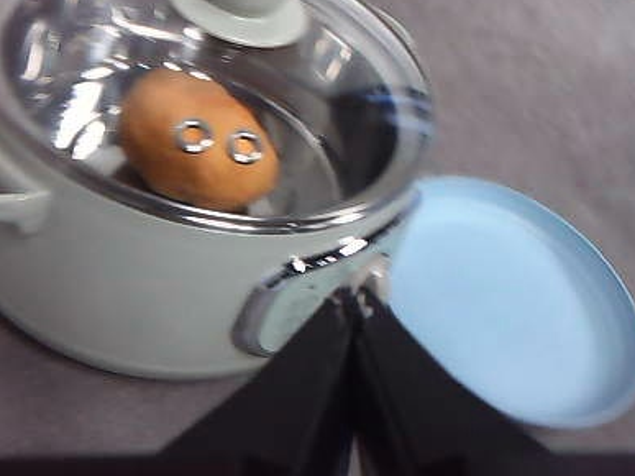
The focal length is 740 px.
- how far left-right is the potato at (196,138) relative to the hand
Answer in inches. A rough figure will do. Return JSON. Count right as positive.
- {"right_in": -3}
- Ignoring left-right and up-down, how far ahead of the fingers along the tool axis is the potato at (196,138), in inches? A rough figure will do. Return JSON.
- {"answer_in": 10}
